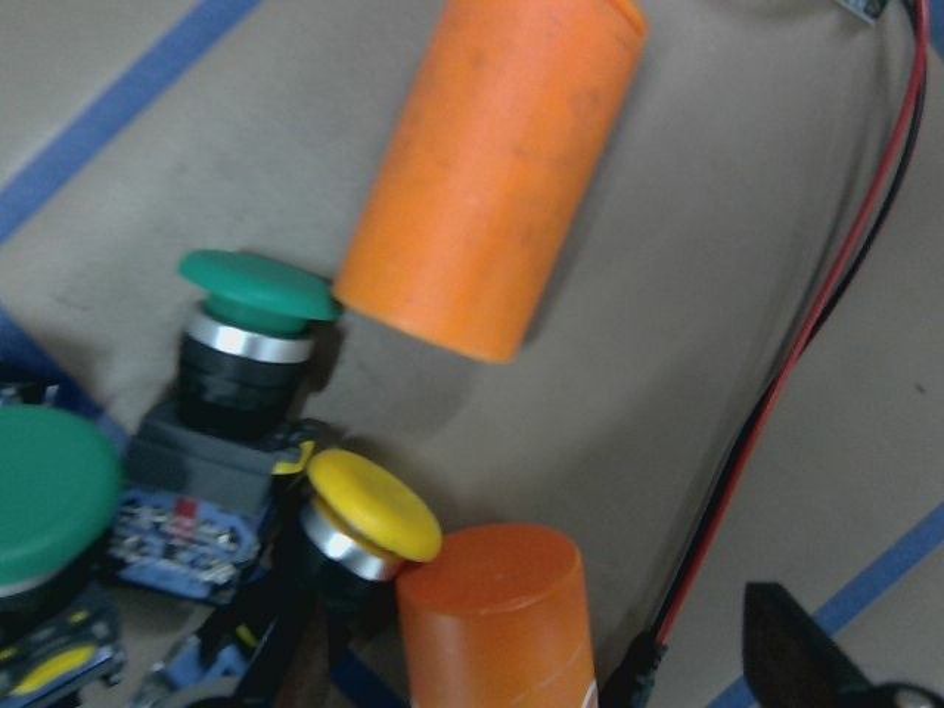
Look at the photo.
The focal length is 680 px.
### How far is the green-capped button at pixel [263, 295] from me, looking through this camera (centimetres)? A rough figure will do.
15 cm

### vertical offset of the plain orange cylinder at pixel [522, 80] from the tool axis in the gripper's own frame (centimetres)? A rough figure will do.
up by 11 cm

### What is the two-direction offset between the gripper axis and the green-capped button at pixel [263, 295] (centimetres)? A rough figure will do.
left by 6 cm, then up by 7 cm

